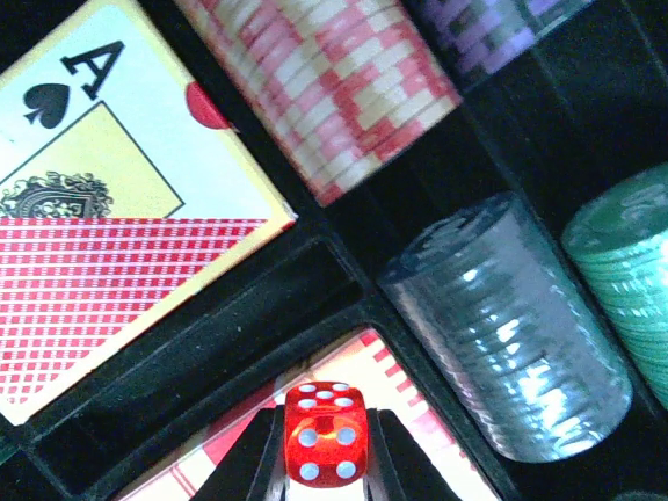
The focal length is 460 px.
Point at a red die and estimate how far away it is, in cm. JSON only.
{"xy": [325, 411], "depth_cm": 8.6}
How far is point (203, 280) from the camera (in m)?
0.11
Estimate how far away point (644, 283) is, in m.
0.10
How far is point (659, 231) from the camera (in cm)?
9.5
